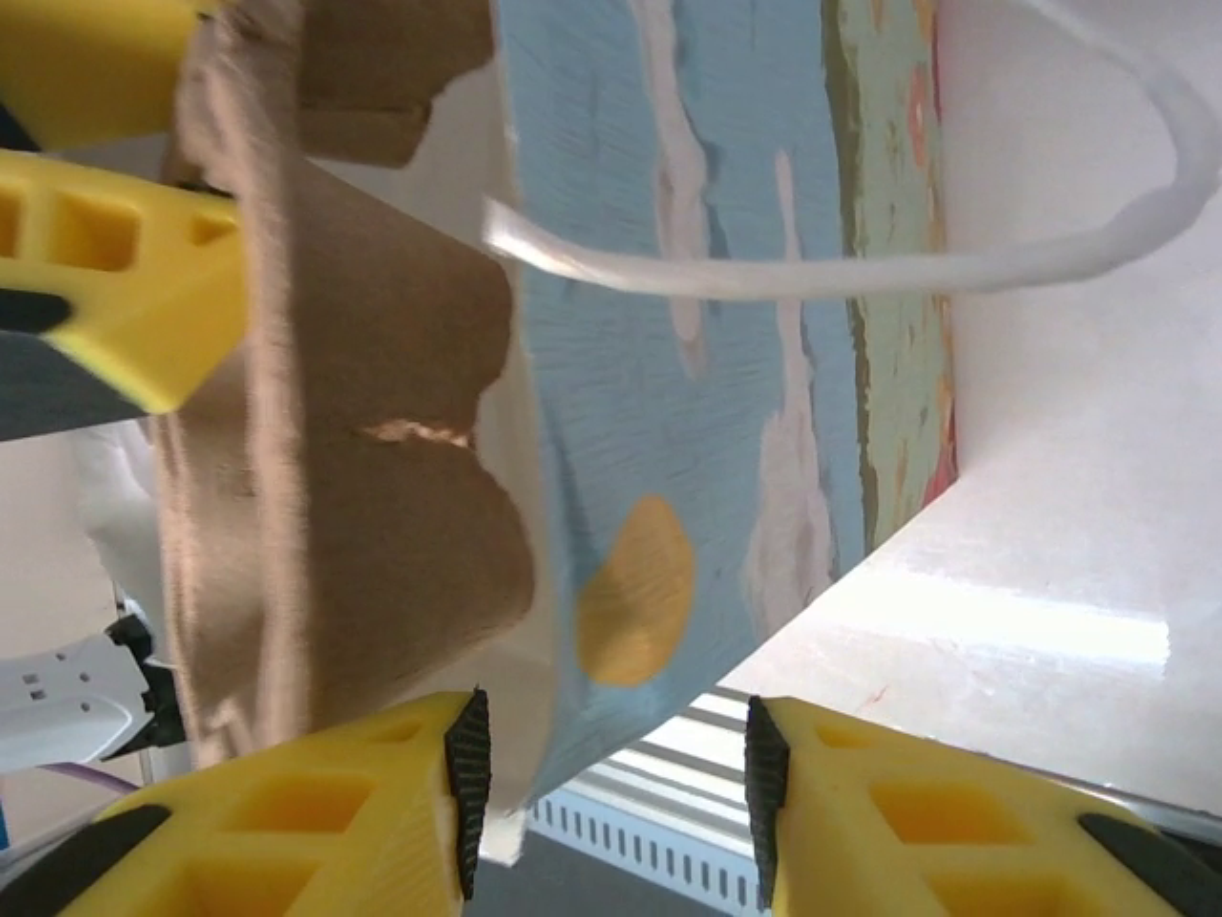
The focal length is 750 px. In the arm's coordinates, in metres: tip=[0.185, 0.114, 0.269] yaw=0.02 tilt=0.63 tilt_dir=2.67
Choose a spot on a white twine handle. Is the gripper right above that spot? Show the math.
White twine handle: at (1165, 211)
Where the gripper would land: (942, 453)
Error right in the picture ≈ 0.061 m
Error up in the picture ≈ 0.087 m
Picture right, in the arm's axes = (cos(yaw), sin(yaw)) = (cos(0.02), sin(0.02)) = (1.000, 0.020)
Picture up, in the arm's axes = (-sin(yaw), cos(yaw)) = (-0.020, 1.000)
Move = error right × picture right + error up × picture up = 0.061 × (1.000, 0.020) + 0.087 × (-0.020, 1.000) = (0.059, 0.088) m
Goal = tip + move = (0.185, 0.114) + (0.059, 0.088) = (0.244, 0.202) m
Distance to move = √(0.059² + 0.088²) = 0.106 m
Lined up (within 0.02 m)? 0.106 ≥ 0.02, so no
